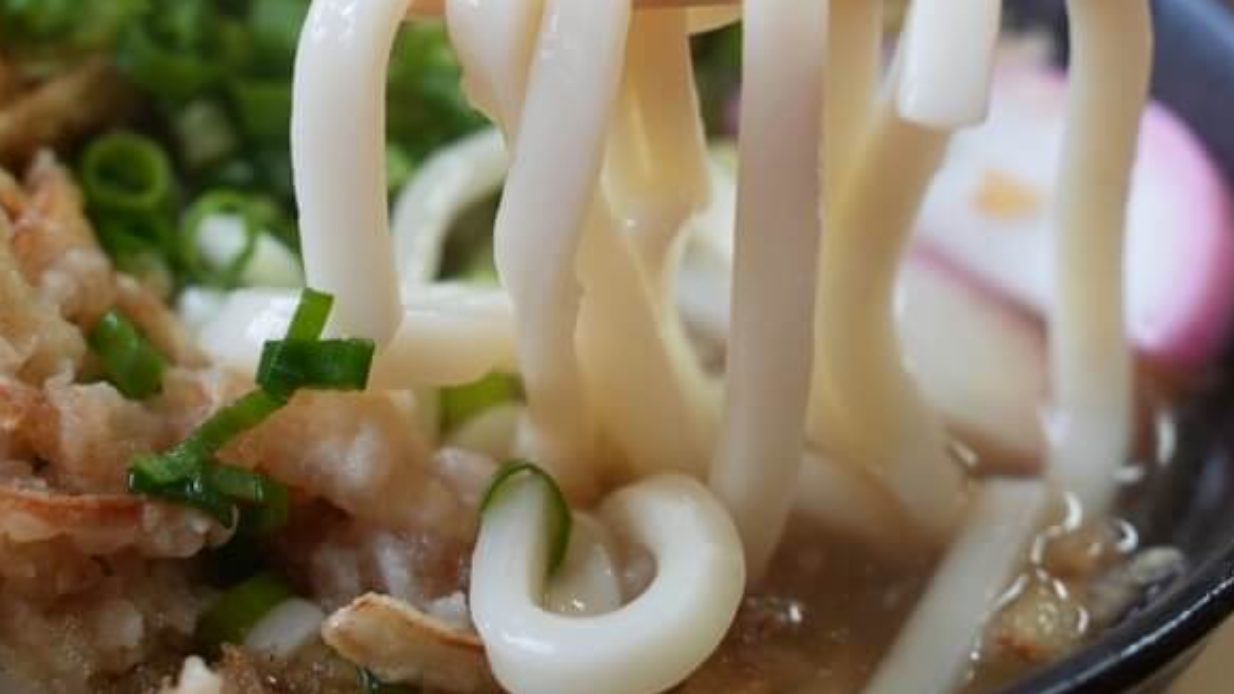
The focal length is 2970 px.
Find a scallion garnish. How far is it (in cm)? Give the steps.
Position in the image: (230, 422)
Edge pixels: (186, 503), (330, 296)
Apparent size = √((330 − 186)² + (503 − 296)²) = 252 px
Physical size ≈ 2.4 cm
Depth = focal length × physical size ÷ apparent size = 2970 × 2.4 ÷ 252 = 28.3 cm
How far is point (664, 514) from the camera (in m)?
0.297
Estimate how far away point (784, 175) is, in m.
0.283
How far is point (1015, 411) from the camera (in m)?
0.338
